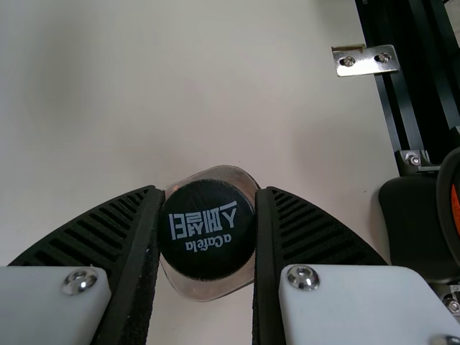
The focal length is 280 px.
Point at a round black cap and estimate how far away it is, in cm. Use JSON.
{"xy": [206, 229], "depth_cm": 10.6}
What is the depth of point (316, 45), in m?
0.315
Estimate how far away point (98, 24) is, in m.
0.333
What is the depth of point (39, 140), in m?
0.298
